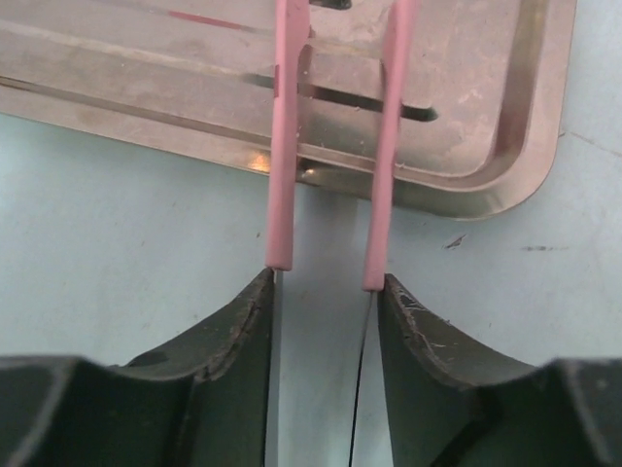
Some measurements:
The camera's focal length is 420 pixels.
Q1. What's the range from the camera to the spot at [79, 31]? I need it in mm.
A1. 189mm.

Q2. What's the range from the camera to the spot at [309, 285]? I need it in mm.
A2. 156mm.

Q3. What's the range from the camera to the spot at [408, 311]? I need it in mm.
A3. 104mm.

